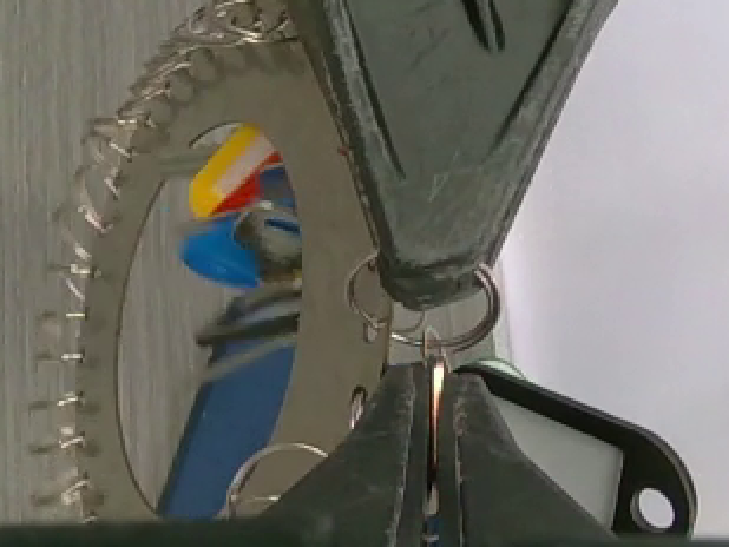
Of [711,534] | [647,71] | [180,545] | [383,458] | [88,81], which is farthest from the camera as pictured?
[647,71]

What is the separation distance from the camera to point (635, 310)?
64.8cm

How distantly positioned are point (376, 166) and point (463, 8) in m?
0.03

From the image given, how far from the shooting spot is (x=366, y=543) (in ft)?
0.26

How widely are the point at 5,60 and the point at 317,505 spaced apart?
17.96 inches

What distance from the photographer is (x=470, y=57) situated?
0.444 ft

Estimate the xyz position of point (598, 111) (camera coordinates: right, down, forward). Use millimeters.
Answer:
(179, -123, 692)

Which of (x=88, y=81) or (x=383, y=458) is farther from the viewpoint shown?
(x=88, y=81)

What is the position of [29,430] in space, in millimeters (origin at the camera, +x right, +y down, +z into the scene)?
(-155, 74, 447)

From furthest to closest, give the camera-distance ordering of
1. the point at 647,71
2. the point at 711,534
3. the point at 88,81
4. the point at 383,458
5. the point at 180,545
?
the point at 647,71 > the point at 711,534 > the point at 88,81 > the point at 383,458 > the point at 180,545

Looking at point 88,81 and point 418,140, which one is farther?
point 88,81

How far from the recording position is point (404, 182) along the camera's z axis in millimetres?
129

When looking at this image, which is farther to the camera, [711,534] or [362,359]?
[711,534]

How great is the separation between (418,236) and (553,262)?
0.60 m

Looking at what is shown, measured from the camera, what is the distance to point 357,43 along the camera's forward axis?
13.5 cm

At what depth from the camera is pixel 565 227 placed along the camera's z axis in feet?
2.31

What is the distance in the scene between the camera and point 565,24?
13.5 centimetres

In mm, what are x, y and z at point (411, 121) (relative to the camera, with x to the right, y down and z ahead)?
(7, -22, 132)

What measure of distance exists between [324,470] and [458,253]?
40 millimetres

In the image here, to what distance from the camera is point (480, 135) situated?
0.13 metres

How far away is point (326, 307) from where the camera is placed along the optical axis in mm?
160
